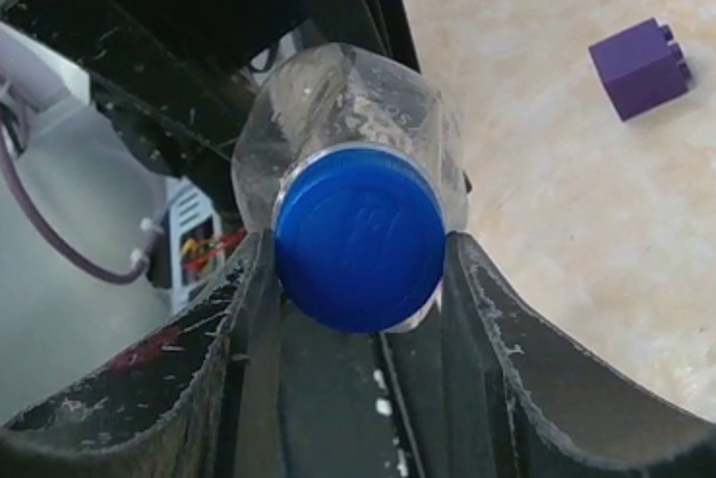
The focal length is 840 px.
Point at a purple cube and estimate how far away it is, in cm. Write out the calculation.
Pixel: (643, 68)
Endpoints: (605, 85), (680, 50)
Span in the image = sqrt((680 - 605)**2 + (85 - 50)**2) = 83 px
Real span ~ 4.1 cm
Depth = focal length * real span / span in the image = 840 * 4.1 / 83 = 41.5 cm
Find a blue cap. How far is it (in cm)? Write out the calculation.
Pixel: (357, 219)
Endpoints: (359, 148), (359, 331)
Span in the image = 331 - 148 = 183 px
Real span ~ 3.1 cm
Depth = focal length * real span / span in the image = 840 * 3.1 / 183 = 14.2 cm
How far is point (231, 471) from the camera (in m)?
0.074
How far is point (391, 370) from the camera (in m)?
0.430
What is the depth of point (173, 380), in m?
0.083
